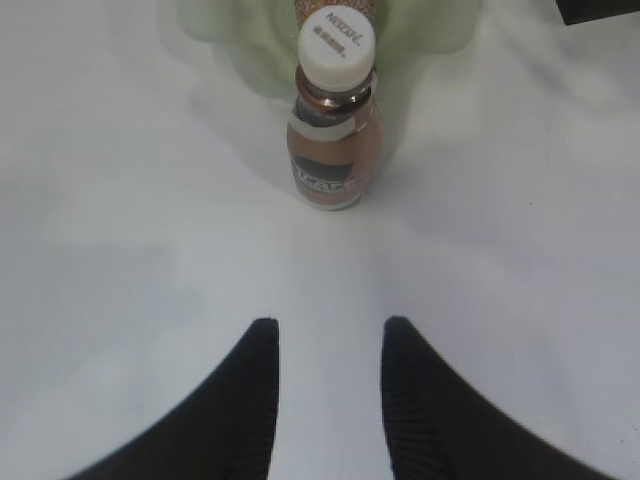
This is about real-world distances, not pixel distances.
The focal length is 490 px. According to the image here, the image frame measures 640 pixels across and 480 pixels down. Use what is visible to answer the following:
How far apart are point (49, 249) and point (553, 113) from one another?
0.383 metres

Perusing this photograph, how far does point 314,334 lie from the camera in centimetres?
33.6

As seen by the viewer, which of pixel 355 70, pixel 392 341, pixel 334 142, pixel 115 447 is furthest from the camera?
pixel 115 447

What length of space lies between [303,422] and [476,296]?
144 millimetres

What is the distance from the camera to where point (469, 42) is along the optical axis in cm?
39.0

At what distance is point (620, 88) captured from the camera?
376 mm

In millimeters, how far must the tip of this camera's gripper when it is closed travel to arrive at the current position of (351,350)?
220

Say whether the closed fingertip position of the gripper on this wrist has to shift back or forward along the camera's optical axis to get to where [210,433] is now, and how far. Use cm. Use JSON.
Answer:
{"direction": "back", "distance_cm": 4.9}

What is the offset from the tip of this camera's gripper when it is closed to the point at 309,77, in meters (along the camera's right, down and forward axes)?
(-0.007, -0.096, 0.094)

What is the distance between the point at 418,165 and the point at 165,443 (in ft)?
1.046

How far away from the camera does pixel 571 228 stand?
13.76 inches

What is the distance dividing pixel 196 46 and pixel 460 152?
0.733 feet

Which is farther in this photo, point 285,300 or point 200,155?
point 200,155

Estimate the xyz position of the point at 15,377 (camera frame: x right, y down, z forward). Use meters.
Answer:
(-0.206, 0.104, 0.334)

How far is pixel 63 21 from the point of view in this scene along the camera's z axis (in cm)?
40.4

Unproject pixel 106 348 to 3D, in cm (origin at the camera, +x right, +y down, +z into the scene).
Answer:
(-14.6, 8.5, 33.7)

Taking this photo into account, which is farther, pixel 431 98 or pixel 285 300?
pixel 431 98

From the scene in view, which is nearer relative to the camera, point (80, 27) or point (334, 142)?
point (334, 142)

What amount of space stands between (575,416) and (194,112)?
1.118 feet

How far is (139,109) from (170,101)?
0.024 metres

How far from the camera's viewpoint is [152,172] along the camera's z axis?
1.211 feet

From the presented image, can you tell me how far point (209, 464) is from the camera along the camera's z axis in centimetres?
6.4

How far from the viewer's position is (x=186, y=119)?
379 millimetres

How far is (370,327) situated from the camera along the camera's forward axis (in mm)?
336

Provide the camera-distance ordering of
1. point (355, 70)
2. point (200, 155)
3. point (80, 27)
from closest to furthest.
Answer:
point (355, 70), point (200, 155), point (80, 27)

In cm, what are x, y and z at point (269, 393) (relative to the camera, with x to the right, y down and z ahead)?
(-1.1, 3.5, 10.3)

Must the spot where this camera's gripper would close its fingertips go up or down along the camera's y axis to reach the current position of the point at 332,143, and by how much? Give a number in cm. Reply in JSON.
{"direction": "up", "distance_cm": 7.4}
